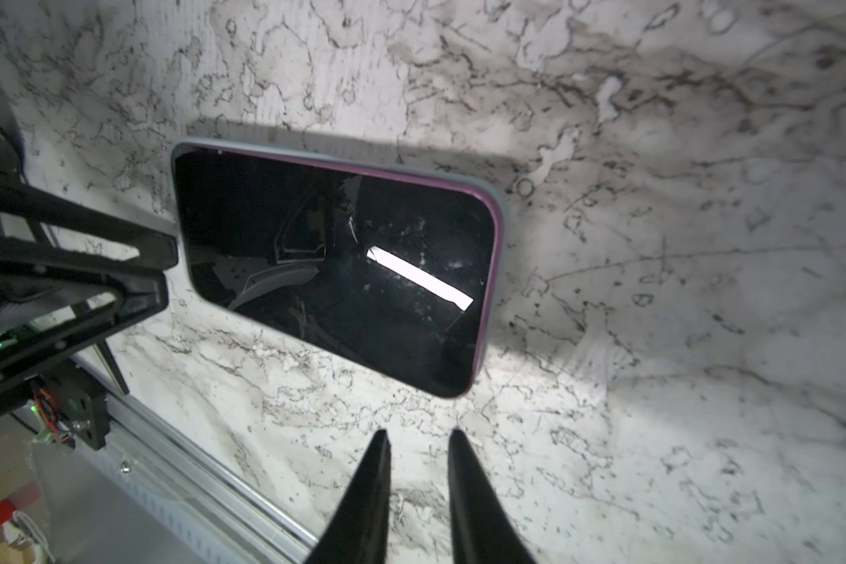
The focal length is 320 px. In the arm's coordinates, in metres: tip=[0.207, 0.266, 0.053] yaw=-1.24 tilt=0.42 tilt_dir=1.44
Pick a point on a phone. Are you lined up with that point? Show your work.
Phone: at (352, 254)
Where the gripper would land: (441, 398)
Error right in the picture ≈ -0.036 m
Error up in the picture ≈ 0.046 m
Picture right, in the arm's axes = (cos(yaw), sin(yaw)) = (cos(-1.24), sin(-1.24)) = (0.325, -0.946)
Picture up, in the arm's axes = (-sin(yaw), cos(yaw)) = (0.946, 0.325)
Move = error right × picture right + error up × picture up = -0.036 × (0.325, -0.946) + 0.046 × (0.946, 0.325) = (0.032, 0.049) m
Goal = tip + move = (0.207, 0.266) + (0.032, 0.049) = (0.239, 0.315) m
Length of the move = √(0.032² + 0.049²) = 0.059 m
Lined up (within 0.02 m)? 0.059 ≥ 0.02, so no
